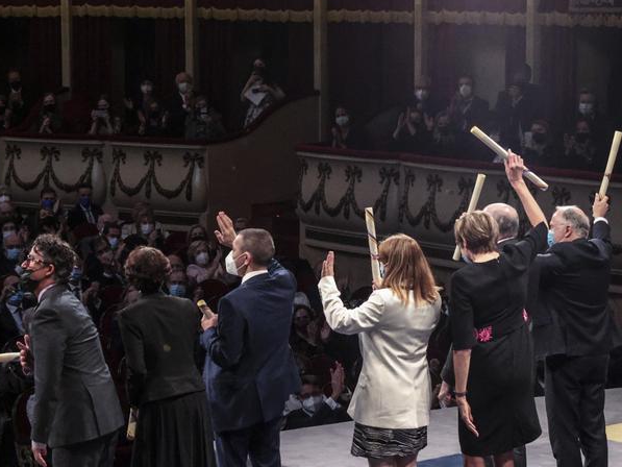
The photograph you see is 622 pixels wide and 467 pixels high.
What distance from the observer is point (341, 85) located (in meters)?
19.6

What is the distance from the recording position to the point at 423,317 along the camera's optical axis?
6.35 metres

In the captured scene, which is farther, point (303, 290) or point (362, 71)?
point (362, 71)

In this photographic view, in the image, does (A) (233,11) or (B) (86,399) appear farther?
(A) (233,11)

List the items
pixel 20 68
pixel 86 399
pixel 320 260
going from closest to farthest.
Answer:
pixel 86 399, pixel 320 260, pixel 20 68

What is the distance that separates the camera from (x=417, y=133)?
16.4m

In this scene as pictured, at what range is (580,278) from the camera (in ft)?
23.7

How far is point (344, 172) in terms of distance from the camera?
17007 millimetres

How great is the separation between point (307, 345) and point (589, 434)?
5.06 meters

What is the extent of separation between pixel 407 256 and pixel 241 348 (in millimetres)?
753

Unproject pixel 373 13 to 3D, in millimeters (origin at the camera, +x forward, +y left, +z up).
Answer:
(18722, -726, 2567)

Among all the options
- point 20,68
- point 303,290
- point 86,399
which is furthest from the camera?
point 20,68

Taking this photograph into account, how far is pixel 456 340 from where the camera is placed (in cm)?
642

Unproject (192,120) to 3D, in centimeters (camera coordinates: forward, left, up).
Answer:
(1870, 139, 132)

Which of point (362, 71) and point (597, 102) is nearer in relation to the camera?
point (597, 102)

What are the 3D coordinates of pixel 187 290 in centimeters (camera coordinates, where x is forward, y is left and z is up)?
(1352, 105, -48)

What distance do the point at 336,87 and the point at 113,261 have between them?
233 inches

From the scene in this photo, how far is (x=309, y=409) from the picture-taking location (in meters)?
11.0

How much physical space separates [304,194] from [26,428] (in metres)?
8.58

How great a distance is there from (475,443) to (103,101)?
13.6 m

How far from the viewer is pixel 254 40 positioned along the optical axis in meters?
20.7

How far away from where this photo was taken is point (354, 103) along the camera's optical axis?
64.3 ft

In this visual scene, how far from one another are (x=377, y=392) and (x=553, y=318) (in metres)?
1.23
